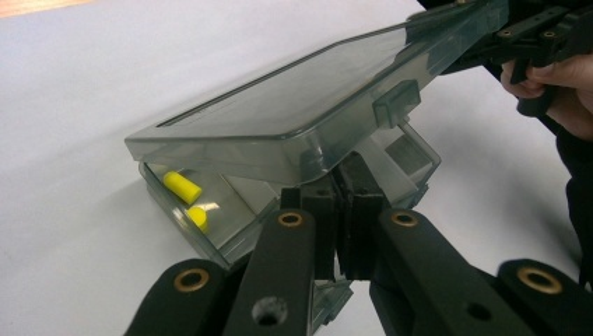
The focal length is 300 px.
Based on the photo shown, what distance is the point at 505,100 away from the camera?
439mm

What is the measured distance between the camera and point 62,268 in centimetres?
16.3

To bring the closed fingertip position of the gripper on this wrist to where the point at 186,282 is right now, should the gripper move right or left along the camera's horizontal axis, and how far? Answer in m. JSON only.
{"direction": "left", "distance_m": 0.032}

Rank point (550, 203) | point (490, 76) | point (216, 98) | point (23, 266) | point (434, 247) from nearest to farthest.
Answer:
point (434, 247) → point (23, 266) → point (216, 98) → point (550, 203) → point (490, 76)

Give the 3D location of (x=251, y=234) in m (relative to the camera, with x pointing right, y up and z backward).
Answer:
(-0.032, -0.046, -0.211)

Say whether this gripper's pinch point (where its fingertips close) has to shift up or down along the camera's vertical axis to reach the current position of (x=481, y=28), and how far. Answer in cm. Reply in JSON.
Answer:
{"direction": "up", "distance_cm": 8.3}

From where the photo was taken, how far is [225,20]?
0.968 ft

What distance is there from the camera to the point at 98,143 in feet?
0.651

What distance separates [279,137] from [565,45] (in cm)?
23.3

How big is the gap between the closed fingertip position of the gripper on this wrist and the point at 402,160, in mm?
175

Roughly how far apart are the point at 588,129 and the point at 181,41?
37.1 cm

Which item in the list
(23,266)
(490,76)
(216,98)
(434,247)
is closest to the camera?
(434,247)

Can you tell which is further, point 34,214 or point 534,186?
point 534,186

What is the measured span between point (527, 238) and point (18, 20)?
0.494m

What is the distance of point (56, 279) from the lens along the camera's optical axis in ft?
0.524

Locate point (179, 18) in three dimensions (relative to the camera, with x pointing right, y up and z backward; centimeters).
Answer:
(-10.6, 13.5, -27.3)

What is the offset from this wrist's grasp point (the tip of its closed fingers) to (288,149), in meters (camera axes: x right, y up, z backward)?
(-0.012, 0.007, 0.026)

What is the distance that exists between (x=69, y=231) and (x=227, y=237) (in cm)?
8.9

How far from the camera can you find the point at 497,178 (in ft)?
1.149

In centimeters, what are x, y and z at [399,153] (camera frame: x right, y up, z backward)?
(9.1, 1.3, -26.9)

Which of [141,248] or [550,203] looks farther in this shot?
[550,203]

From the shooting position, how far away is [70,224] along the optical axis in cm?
17.3

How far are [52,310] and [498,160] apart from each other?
0.436 m

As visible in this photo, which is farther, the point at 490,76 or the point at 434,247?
the point at 490,76

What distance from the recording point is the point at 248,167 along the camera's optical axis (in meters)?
0.099

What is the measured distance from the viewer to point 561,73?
0.234 meters

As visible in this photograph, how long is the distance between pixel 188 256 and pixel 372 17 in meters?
0.373
